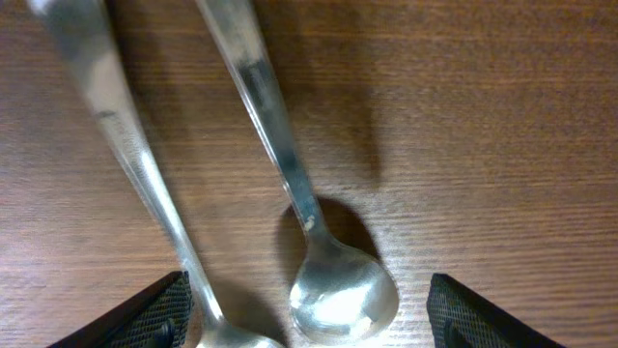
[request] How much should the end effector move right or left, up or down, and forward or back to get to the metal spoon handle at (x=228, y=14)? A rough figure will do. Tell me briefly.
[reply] That's 0.02 m to the left, 0.08 m up and 0.04 m forward.
